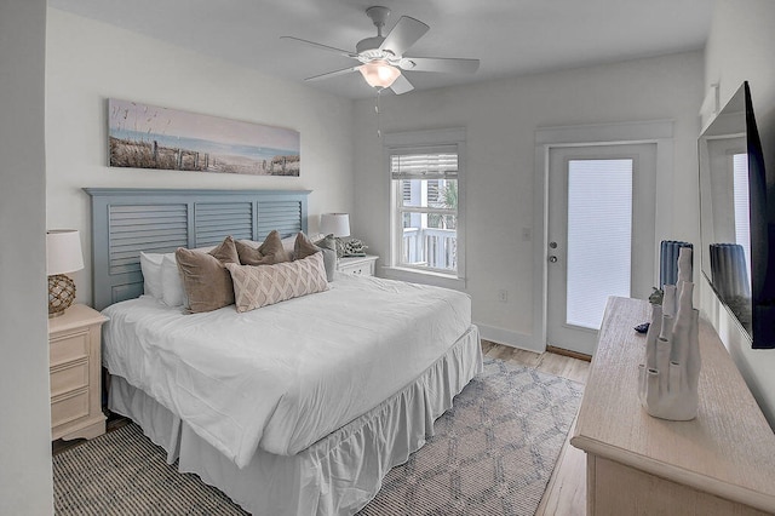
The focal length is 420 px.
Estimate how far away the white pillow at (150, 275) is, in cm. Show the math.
Edge pixels: (156, 252), (154, 298)
Actual span: about 31.7 cm
Apparent span = sqrt((156 - 154)^2 + (298 - 252)^2) = 46 px
Distance = focal length * actual span / apparent span = 420 * 31.7 / 46 = 289.4 cm
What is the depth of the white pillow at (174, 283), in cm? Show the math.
Edge pixels: (166, 254), (175, 307)
Actual span: about 35.7 cm
Apparent span = sqrt((175 - 166)^2 + (307 - 254)^2) = 54 px
Distance = focal length * actual span / apparent span = 420 * 35.7 / 54 = 277.7 cm
